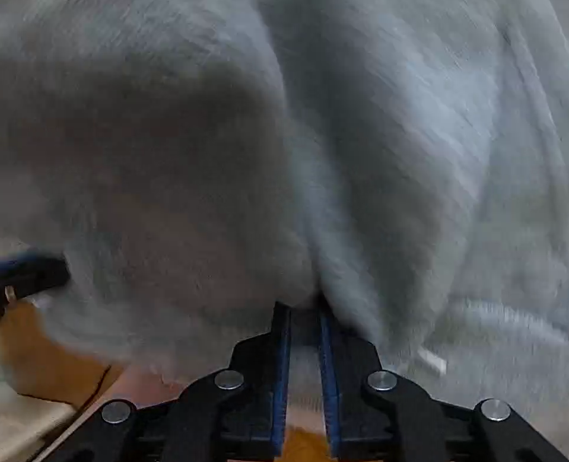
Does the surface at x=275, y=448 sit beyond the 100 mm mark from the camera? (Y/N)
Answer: N.
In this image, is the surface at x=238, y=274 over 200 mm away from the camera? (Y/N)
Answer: N.
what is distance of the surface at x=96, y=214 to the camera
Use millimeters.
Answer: In camera coordinates, the surface at x=96, y=214 has a depth of 124 mm.
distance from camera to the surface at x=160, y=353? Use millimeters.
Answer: From where the picture was taken, the surface at x=160, y=353 is about 140 mm away.
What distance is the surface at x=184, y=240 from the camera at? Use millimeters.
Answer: Looking through the camera, the surface at x=184, y=240 is about 114 mm away.
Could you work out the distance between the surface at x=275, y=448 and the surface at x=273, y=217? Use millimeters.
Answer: Straight-line distance, the surface at x=275, y=448 to the surface at x=273, y=217: 59 mm.
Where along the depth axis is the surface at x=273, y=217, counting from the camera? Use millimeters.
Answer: The surface at x=273, y=217 lies at roughly 100 mm from the camera.
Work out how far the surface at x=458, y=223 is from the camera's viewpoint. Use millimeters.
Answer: From the look of it, the surface at x=458, y=223 is 93 mm from the camera.
